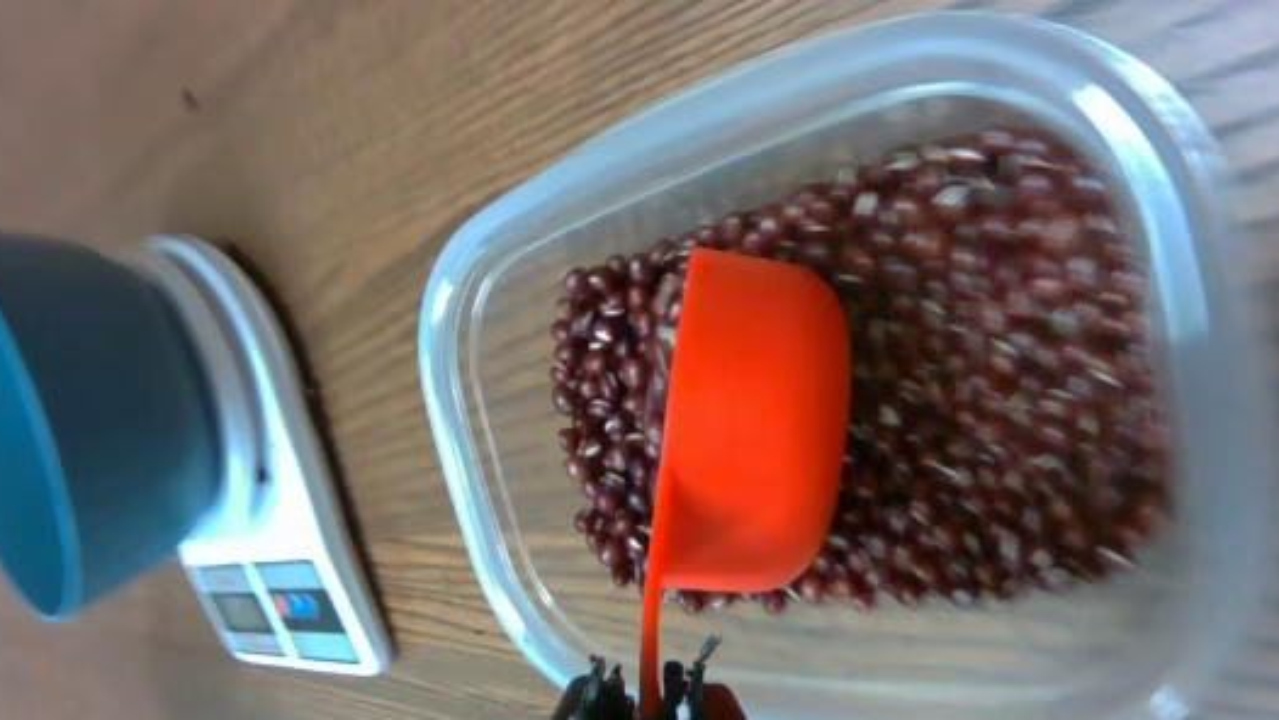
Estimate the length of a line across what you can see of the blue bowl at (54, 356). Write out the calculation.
Actual span ~ 13.7 cm
Edge pixels: (4, 234), (135, 572)
Span in the image = sqrt((135 - 4)**2 + (572 - 234)**2) = 362 px
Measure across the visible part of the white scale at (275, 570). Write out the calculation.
Actual span ~ 21.5 cm
Edge pixels: (164, 237), (306, 666)
Span in the image = sqrt((306 - 164)**2 + (666 - 237)**2) = 452 px
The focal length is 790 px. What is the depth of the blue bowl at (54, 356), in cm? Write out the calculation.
Depth = focal length * actual span / span in the image = 790 * 13.7 / 362 = 29.9 cm
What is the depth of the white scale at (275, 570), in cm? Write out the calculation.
Depth = focal length * actual span / span in the image = 790 * 21.5 / 452 = 37.6 cm
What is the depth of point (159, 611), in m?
0.551
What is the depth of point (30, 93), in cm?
46.5
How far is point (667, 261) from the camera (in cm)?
17.9
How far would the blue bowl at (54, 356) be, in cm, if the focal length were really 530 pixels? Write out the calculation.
Depth = focal length * actual span / span in the image = 530 * 13.7 / 362 = 20.1 cm
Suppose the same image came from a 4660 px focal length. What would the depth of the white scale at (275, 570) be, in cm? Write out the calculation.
Depth = focal length * actual span / span in the image = 4660 * 21.5 / 452 = 221.7 cm
